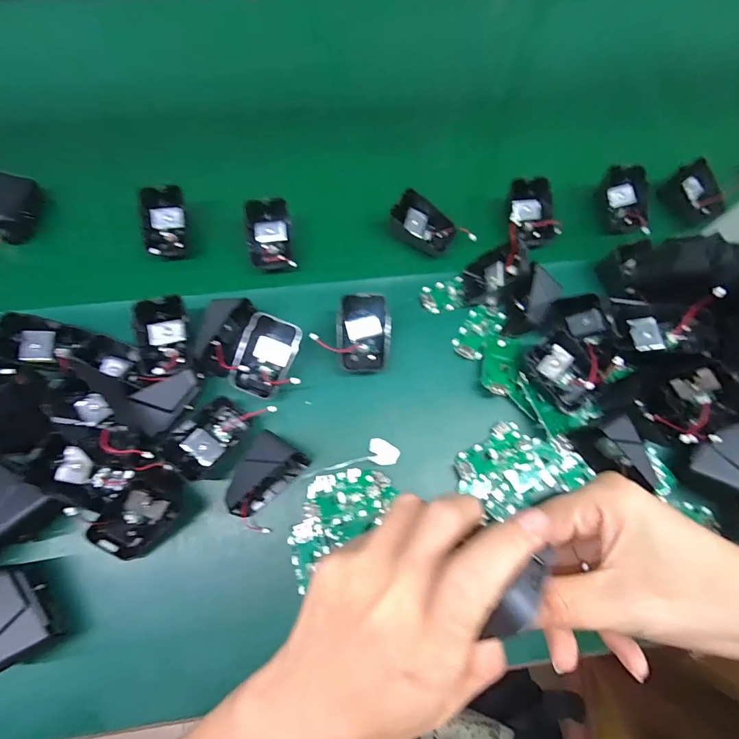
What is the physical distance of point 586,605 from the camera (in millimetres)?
160

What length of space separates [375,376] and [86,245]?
2.565 ft

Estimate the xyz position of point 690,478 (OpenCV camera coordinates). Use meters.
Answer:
(0.272, 0.092, 0.332)

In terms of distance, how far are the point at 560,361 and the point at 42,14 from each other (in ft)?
3.018

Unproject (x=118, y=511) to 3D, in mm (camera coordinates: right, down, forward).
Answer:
(-195, 110, 306)

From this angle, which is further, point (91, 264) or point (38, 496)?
point (91, 264)

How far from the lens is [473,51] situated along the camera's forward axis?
76.4cm

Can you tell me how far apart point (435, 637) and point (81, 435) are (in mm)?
288

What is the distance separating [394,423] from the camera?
358 millimetres

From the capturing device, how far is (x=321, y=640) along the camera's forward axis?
0.164m

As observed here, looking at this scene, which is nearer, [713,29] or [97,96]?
[713,29]

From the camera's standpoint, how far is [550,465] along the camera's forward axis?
34.3cm

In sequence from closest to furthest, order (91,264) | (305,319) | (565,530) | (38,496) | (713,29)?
(565,530)
(38,496)
(305,319)
(713,29)
(91,264)

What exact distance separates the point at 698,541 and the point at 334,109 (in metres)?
1.012

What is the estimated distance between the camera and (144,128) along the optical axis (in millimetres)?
786

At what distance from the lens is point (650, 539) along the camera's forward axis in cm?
16.3

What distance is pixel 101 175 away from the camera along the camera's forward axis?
2.562ft

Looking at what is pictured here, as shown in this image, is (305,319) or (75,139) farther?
(75,139)

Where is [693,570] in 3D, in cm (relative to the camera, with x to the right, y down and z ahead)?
(12.9, 8.0, 15.6)

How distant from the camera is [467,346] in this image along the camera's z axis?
1.249 feet

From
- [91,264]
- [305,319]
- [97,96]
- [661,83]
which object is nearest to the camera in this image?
[305,319]

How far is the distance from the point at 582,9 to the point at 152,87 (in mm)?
767

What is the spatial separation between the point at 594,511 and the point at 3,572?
0.379 meters
